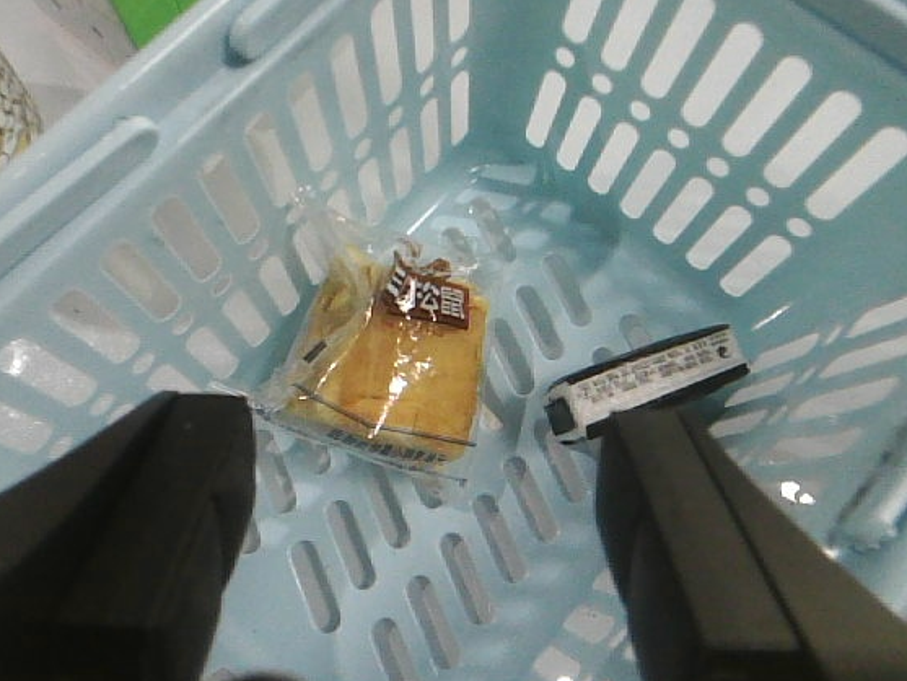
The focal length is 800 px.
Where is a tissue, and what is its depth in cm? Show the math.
Location: (648, 388)
Opposite edges: (549, 419), (739, 344)
Span in pixels = √((739 − 549)² + (419 − 344)²) = 204 px
Real span ≈ 8.2 cm
Depth = focal length × real span / span in pixels = 800 × 8.2 / 204 = 32.2 cm
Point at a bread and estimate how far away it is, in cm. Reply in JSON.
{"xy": [391, 367], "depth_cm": 30.8}
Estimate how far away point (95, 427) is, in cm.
28.3
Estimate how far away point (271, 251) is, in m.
0.307
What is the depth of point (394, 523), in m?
0.348
